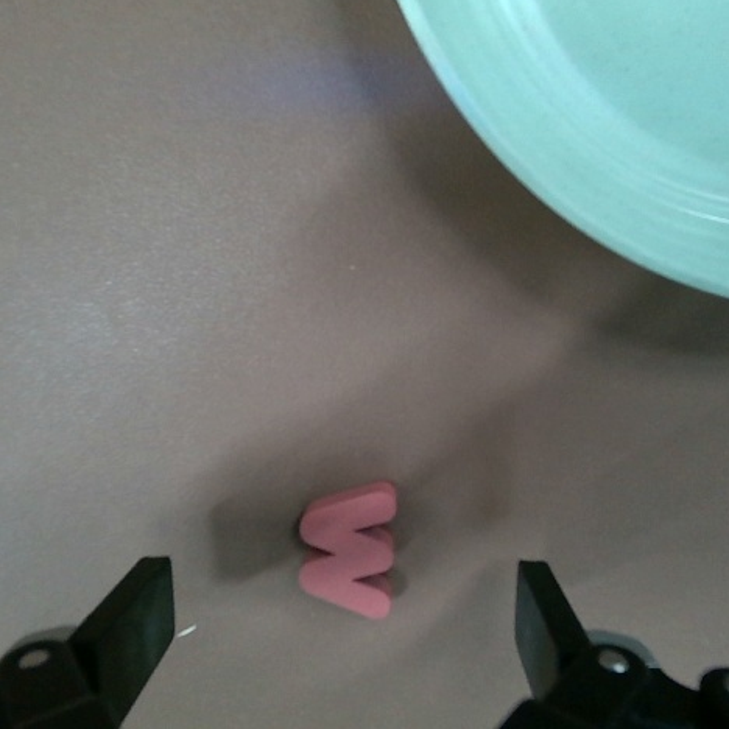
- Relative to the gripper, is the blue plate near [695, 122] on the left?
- no
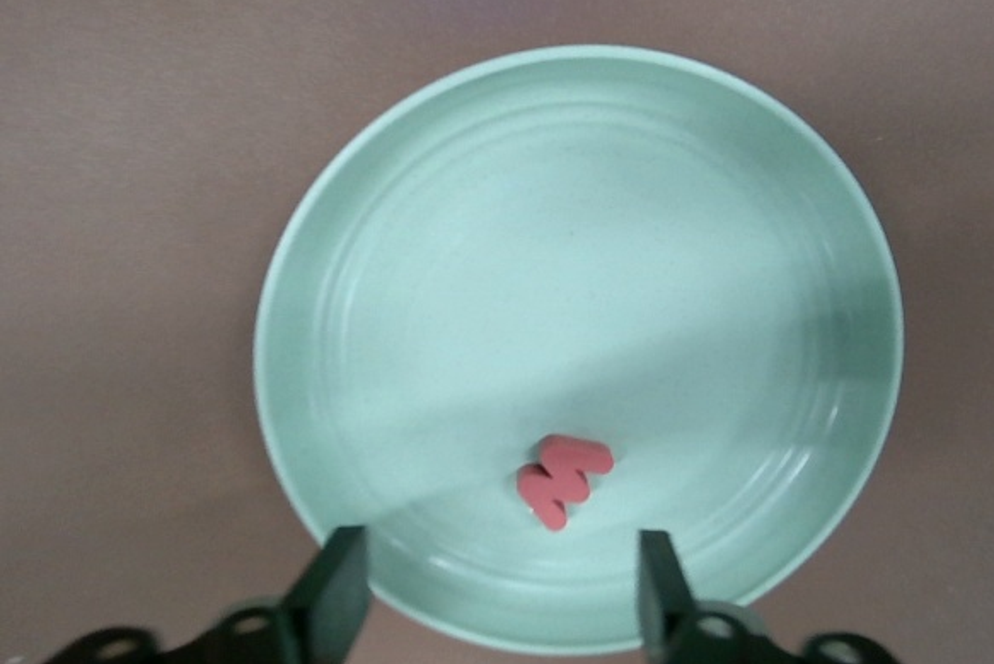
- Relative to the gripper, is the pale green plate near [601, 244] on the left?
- no
